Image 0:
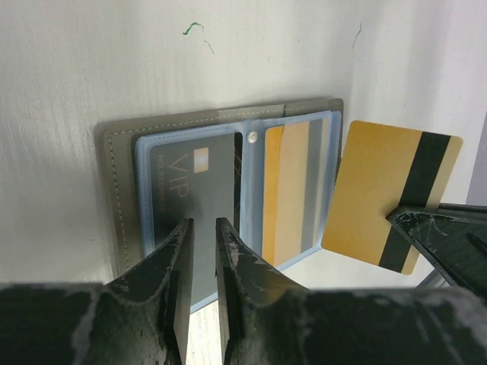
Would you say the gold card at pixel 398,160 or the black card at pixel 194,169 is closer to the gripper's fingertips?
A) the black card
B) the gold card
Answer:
A
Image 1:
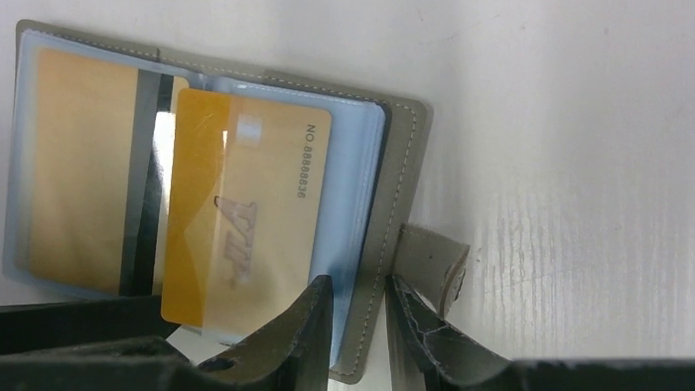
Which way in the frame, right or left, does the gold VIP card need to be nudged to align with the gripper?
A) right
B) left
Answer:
A
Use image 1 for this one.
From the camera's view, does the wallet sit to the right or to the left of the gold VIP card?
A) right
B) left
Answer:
A
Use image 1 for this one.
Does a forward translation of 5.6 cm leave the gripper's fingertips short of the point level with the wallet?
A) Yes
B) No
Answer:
B
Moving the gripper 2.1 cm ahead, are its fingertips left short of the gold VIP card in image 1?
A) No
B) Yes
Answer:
B
